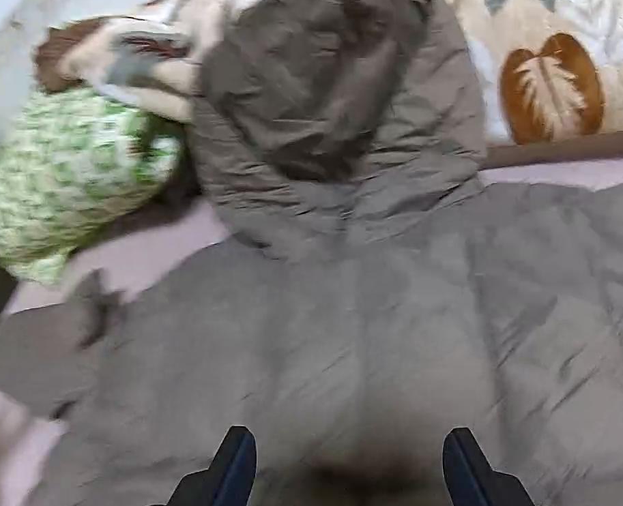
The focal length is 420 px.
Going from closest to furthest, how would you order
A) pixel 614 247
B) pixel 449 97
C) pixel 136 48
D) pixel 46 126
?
pixel 614 247, pixel 449 97, pixel 136 48, pixel 46 126

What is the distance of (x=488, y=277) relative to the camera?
240 mm

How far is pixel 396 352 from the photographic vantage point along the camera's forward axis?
225 mm

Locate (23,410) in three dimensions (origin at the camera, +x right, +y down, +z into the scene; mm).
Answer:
(-381, 181, 424)

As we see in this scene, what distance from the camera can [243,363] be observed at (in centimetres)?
26.7

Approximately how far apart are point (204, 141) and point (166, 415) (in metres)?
0.265

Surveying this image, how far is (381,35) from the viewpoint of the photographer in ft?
1.101

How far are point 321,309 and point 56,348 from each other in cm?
29.1

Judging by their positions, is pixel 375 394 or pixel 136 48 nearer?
pixel 375 394

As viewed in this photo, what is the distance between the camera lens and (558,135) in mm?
361

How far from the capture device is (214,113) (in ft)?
1.269

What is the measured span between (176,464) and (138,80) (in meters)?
0.433

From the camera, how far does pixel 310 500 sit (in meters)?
0.195

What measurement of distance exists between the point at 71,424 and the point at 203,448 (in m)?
0.185

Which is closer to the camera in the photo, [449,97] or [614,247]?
[614,247]

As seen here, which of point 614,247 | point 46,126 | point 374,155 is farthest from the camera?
point 46,126

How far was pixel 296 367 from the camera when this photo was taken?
0.244 m

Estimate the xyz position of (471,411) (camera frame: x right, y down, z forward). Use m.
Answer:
(0.078, 0.076, 0.184)

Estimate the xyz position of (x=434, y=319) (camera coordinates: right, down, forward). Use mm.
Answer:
(71, 37, 233)

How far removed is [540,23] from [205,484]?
0.459 m

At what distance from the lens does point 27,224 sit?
23.43 inches

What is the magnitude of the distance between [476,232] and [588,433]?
0.163 meters
